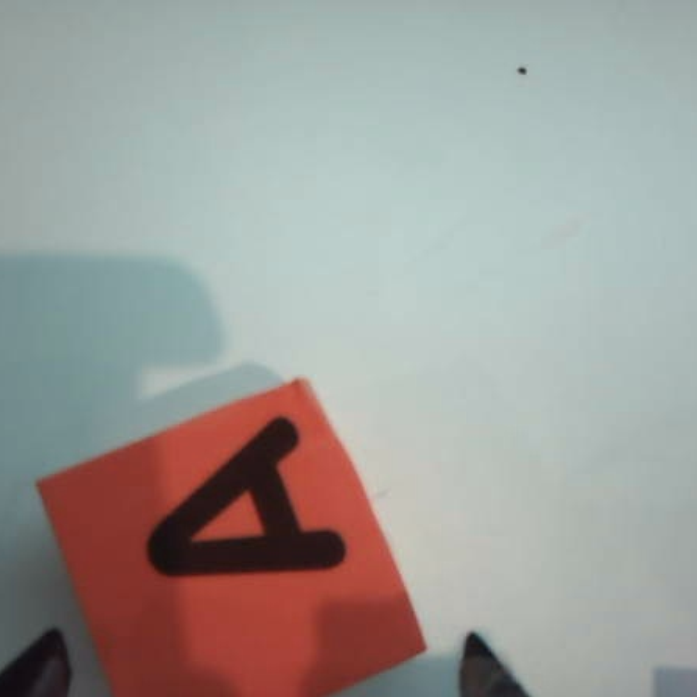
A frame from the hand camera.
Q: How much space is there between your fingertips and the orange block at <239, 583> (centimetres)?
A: 1.9cm
